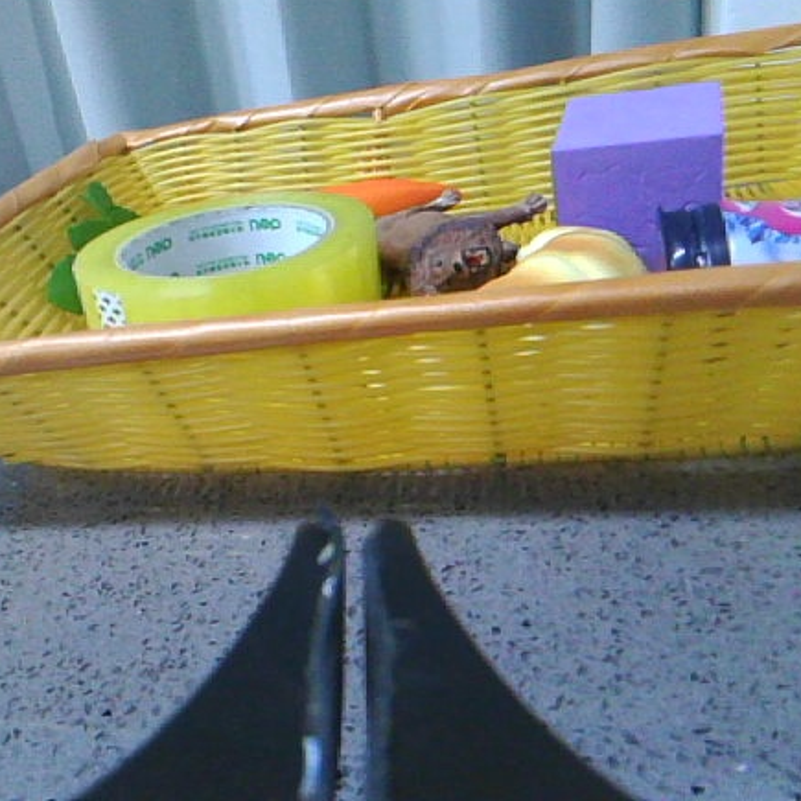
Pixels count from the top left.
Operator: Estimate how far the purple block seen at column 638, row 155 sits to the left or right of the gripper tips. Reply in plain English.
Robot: 4.4 inches to the right, roughly.
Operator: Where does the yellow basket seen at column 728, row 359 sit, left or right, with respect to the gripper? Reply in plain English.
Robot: That's right.
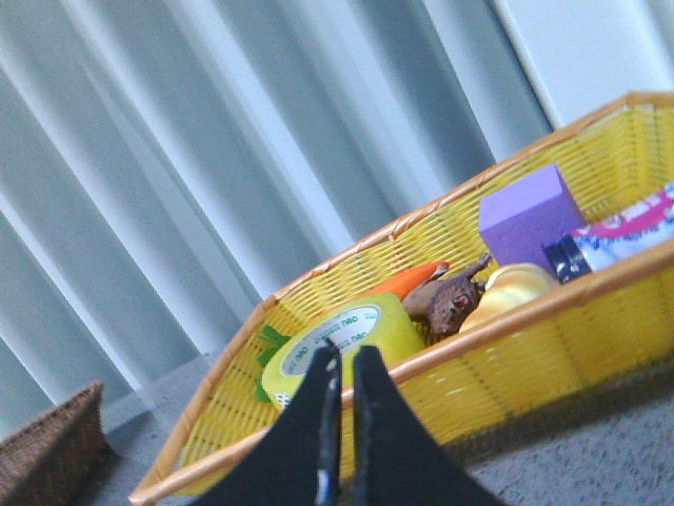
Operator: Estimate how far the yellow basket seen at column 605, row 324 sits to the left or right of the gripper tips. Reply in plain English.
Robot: 4.4 inches to the right, roughly.
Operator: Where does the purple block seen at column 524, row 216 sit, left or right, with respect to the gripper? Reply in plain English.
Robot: That's right.
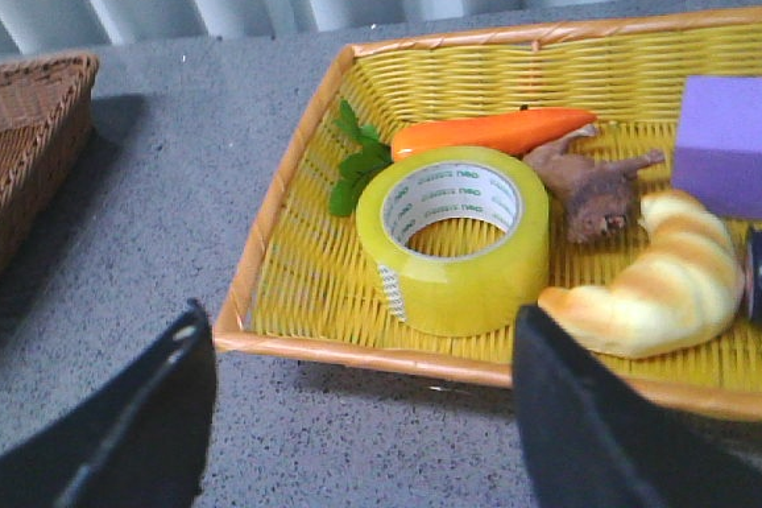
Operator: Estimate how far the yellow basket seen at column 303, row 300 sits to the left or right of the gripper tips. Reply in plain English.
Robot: 1.1 inches to the left, roughly.
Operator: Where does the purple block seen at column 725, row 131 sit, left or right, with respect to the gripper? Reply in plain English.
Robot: That's right.
